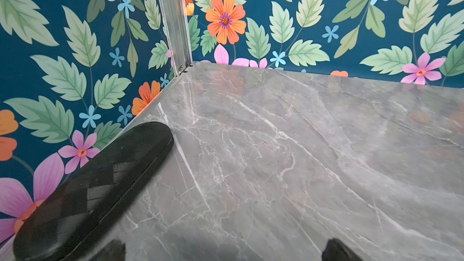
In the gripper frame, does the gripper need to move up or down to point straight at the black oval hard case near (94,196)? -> down
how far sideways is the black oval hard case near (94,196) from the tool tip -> 0.117m left
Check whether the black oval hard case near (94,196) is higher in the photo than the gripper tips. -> yes
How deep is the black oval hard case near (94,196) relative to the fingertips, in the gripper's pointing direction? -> 0.074m
